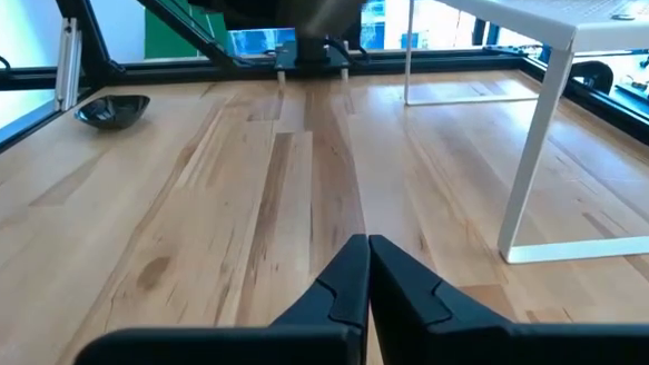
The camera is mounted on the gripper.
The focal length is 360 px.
In this photo, does the spot at [128, 343] lie less than 5.9 cm from the point the shot was taken from? (yes/no) yes
Estimate how far from the lens the spot at [256, 227] is. (in cm) The spot at [256, 227] is at a depth of 29.6 cm.
what is distance of the spot at [561, 190] to the camera
(in cm) The depth of the spot at [561, 190] is 31.7 cm.
